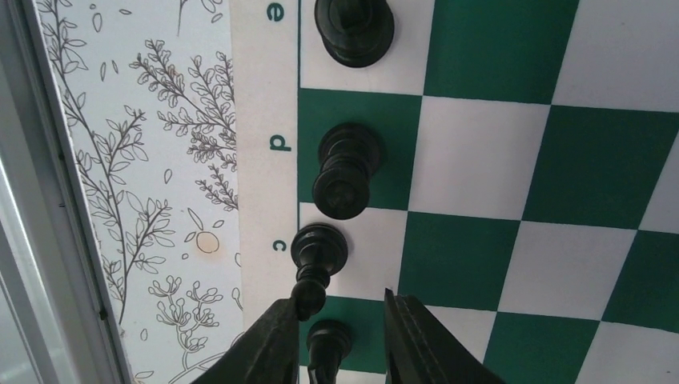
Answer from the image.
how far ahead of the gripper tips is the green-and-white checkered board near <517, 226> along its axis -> Approx. 2.8 centimeters.
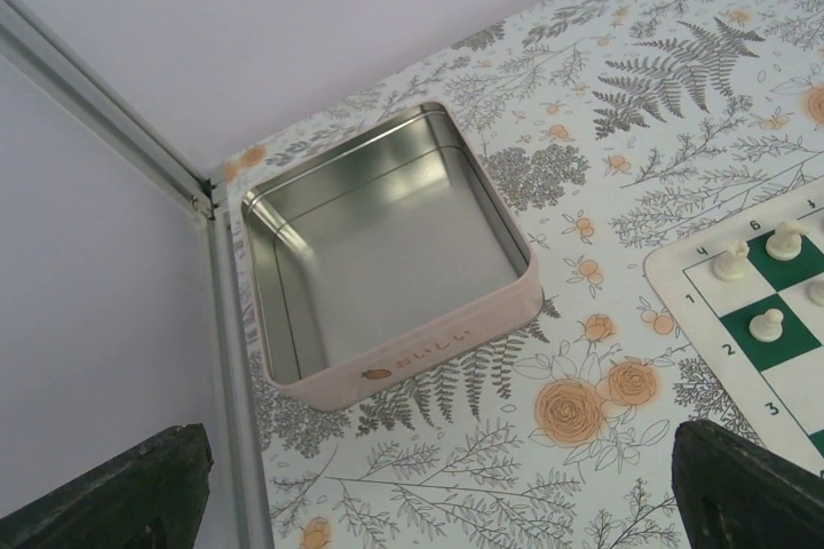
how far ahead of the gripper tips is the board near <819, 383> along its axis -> Approx. 14.5 centimeters.
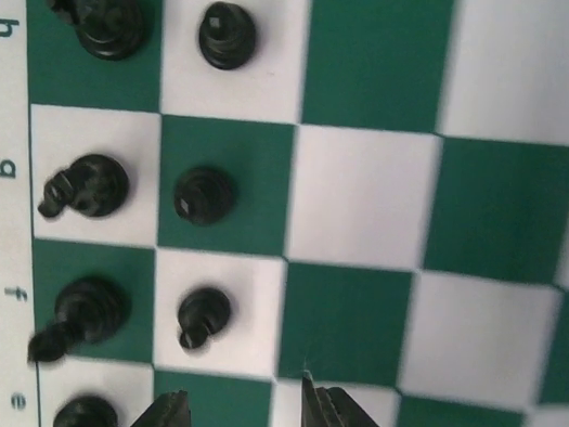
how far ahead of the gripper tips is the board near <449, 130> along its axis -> Approx. 5.2 centimeters.
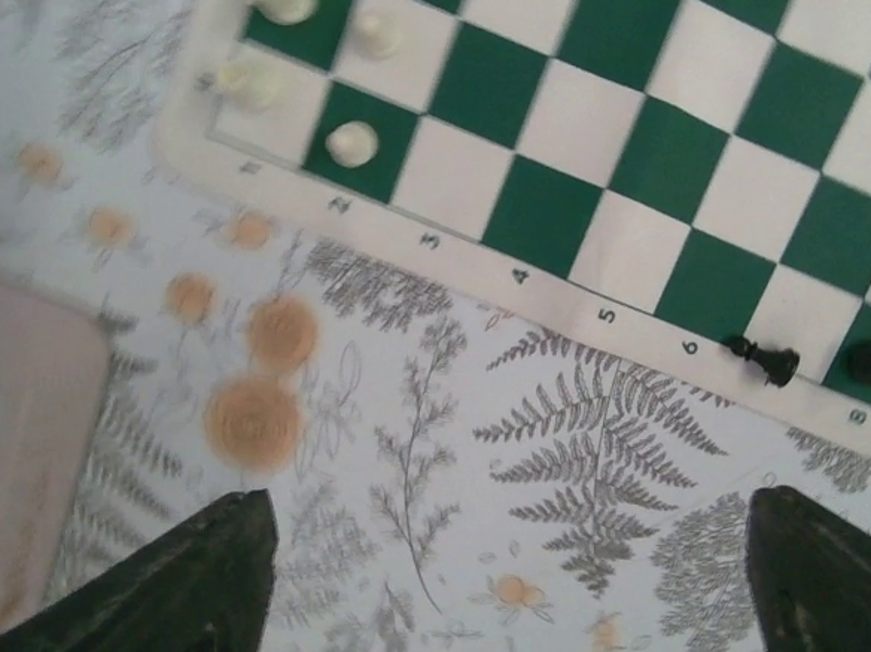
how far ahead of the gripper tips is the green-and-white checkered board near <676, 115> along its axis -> Approx. 17.3 centimeters.
